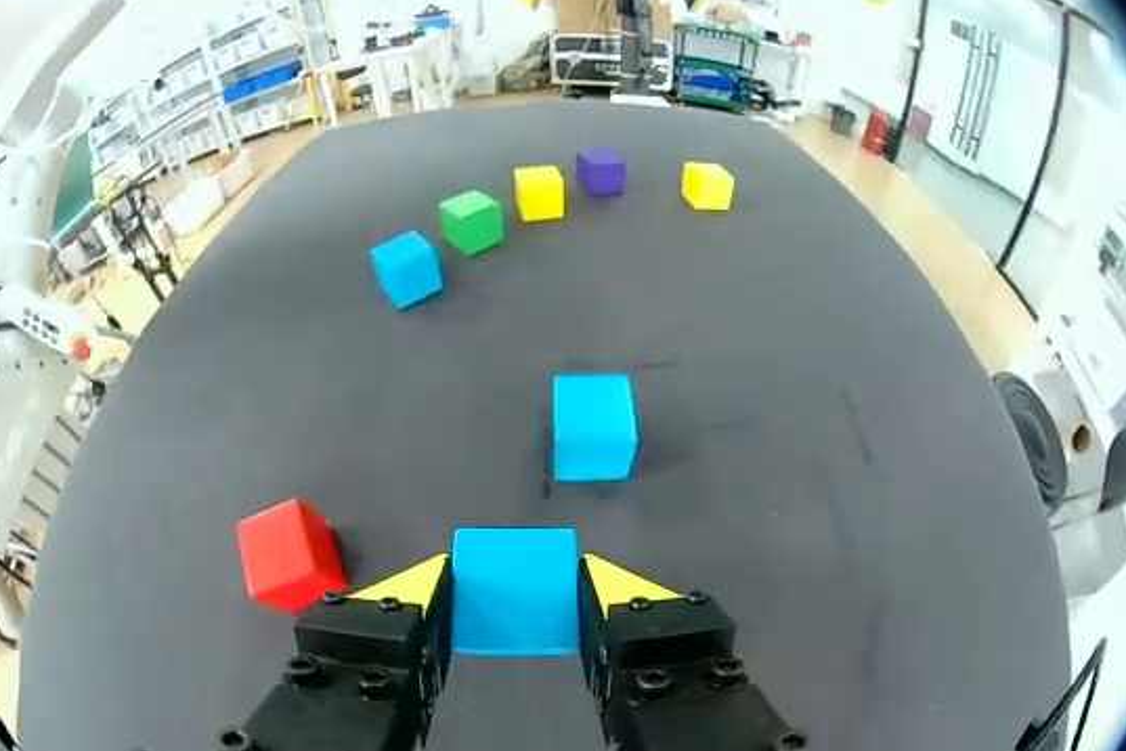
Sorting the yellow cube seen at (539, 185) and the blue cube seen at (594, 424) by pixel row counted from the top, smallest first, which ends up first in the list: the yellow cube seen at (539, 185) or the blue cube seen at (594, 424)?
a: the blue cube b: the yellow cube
b
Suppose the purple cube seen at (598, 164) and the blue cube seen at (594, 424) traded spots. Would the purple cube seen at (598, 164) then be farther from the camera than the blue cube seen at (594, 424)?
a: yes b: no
b
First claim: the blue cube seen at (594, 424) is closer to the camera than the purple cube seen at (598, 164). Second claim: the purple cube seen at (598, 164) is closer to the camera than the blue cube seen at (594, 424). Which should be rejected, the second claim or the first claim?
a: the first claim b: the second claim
b
